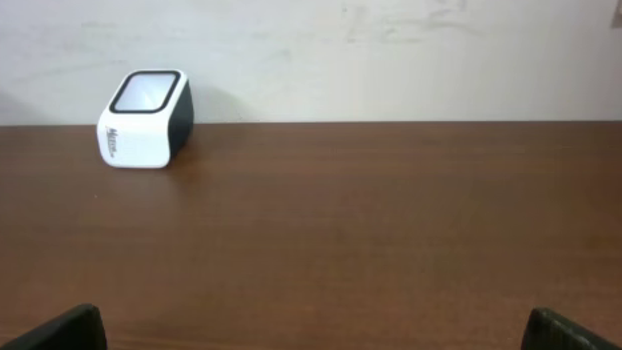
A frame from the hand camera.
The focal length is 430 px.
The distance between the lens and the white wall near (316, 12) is 56.7 centimetres.
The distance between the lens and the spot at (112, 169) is 53.8 centimetres.
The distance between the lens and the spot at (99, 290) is 35.4 centimetres.
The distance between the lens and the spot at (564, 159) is 52.7 centimetres.
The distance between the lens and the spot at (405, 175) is 50.3 centimetres.
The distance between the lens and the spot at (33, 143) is 61.7 centimetres.
